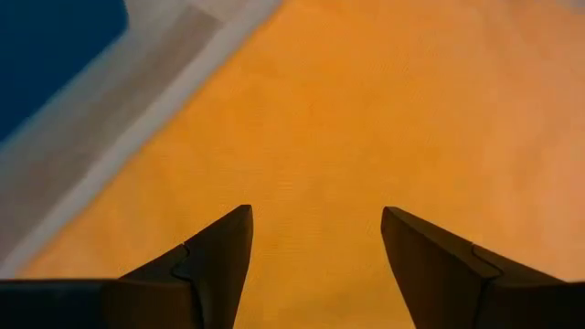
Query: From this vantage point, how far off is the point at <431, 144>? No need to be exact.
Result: 186 mm
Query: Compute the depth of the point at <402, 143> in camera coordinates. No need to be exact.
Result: 185 mm
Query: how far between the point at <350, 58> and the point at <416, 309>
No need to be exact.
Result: 167 mm
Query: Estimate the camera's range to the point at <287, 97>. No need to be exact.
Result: 188 mm
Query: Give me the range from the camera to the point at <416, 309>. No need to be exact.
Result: 84 mm
